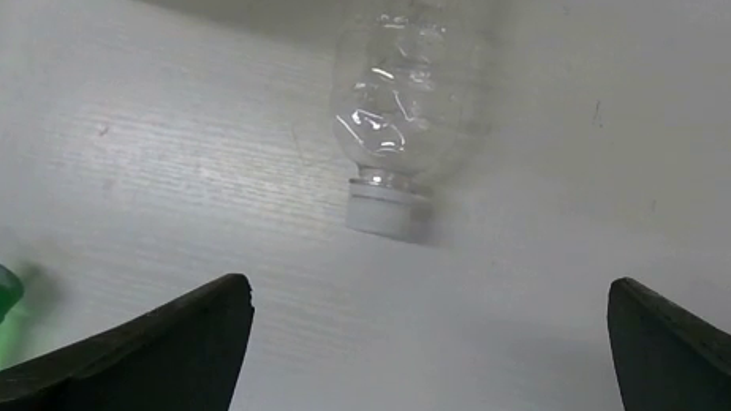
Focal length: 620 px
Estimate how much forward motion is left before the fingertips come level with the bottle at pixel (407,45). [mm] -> 196mm
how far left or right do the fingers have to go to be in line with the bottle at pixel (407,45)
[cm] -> 1.8cm left
